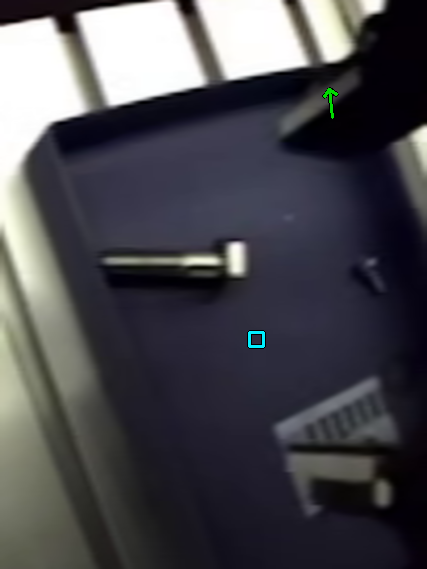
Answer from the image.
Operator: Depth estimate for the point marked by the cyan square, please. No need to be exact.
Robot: 0.28 m
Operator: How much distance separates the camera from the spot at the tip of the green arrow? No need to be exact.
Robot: 0.16 m
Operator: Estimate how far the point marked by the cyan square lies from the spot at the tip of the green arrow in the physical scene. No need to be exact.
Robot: 0.13 m
